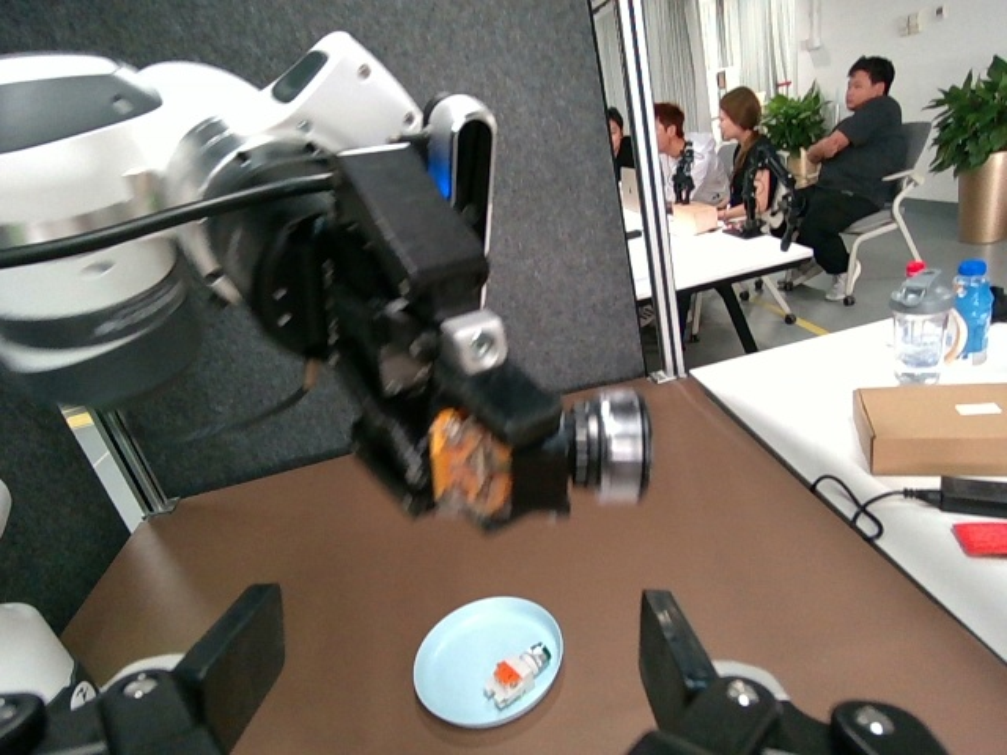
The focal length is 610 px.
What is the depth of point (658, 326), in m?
1.302
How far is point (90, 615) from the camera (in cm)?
100.2
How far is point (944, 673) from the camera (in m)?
0.611
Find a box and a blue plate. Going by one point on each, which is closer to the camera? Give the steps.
Box: at (914, 428), depth ≈ 88.6 cm
Blue plate: at (491, 629), depth ≈ 77.0 cm
Compare the depths: 77.0 < 88.6
Closer: blue plate
